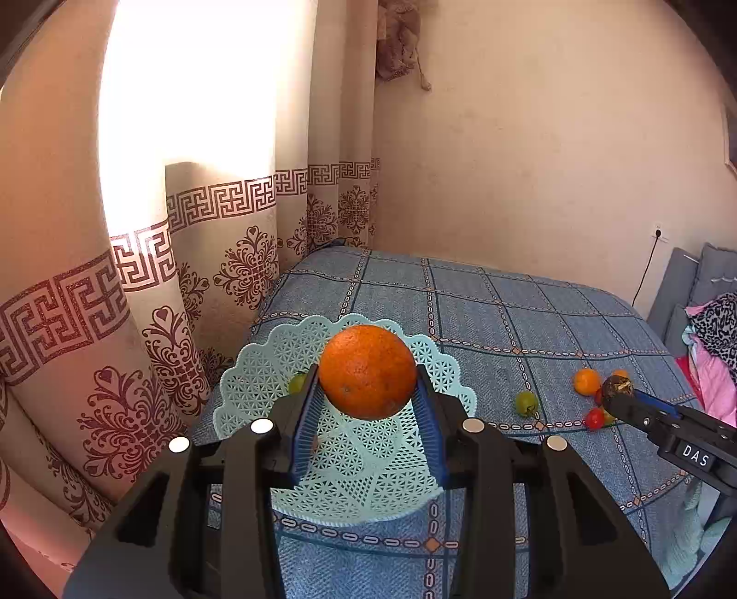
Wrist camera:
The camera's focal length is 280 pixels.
> Could you estimate how far pixel (424,403) is from the camera?
A: 9.1 cm
B: 31.4 cm
C: 4.9 cm
D: 16.9 cm
A
> I'd like the distance from the camera to pixel (122,323).
A: 9.4 cm
B: 13.6 cm
C: 6.5 cm
B
> which is nearer, pixel (137,420) or pixel (380,386)
A: pixel (137,420)
B: pixel (380,386)
B
